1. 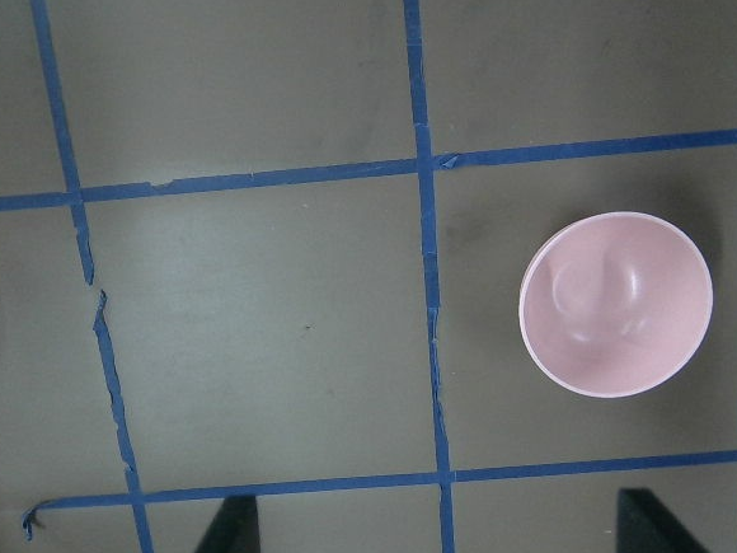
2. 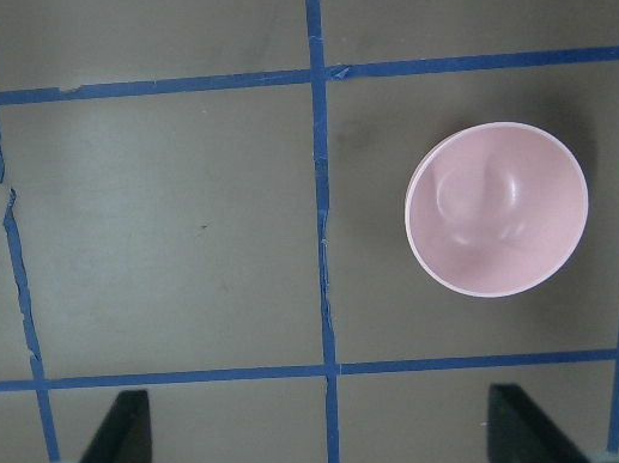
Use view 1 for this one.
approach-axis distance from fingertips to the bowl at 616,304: 25.8 cm
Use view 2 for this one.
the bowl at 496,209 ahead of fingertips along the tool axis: 25.8 cm
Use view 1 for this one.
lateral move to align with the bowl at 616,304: right 14.4 cm
